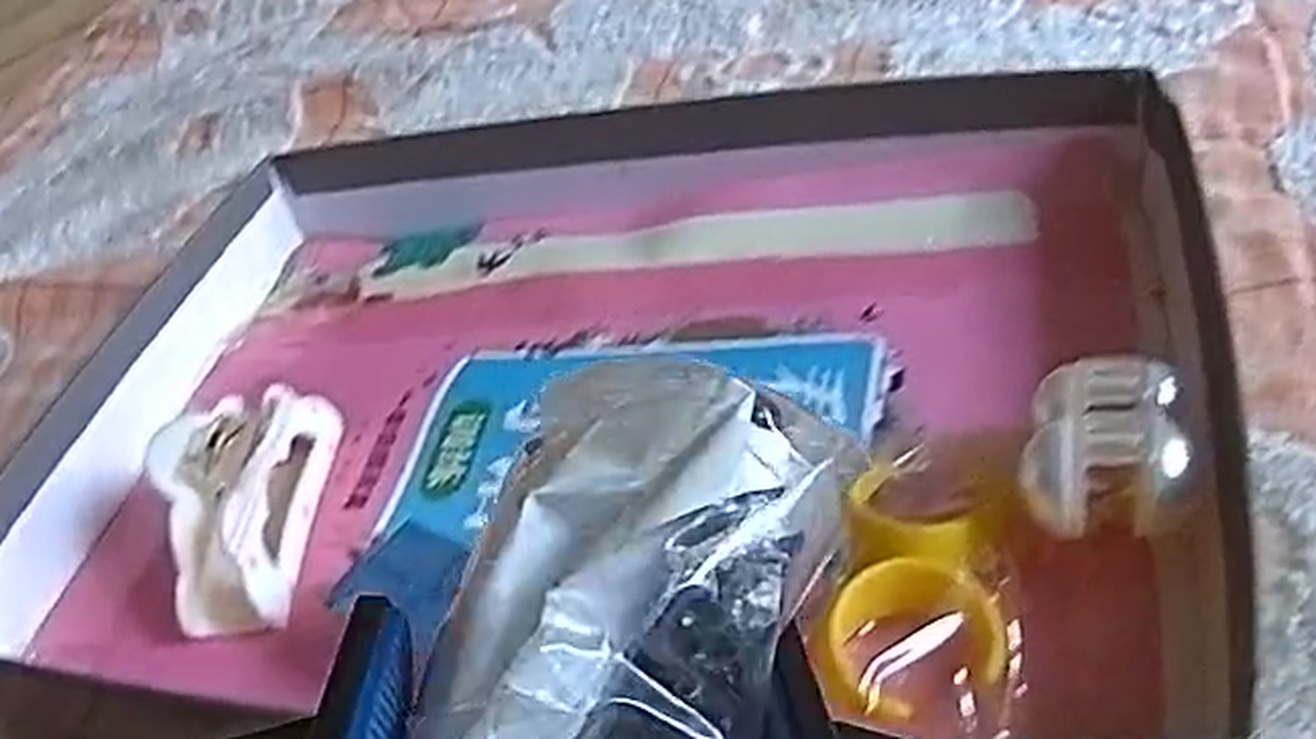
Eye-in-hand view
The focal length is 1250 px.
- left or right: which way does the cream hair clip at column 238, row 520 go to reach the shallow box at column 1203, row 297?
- Right.
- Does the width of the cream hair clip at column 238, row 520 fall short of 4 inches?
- Yes.
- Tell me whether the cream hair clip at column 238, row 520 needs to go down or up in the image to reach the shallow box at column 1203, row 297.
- Up.
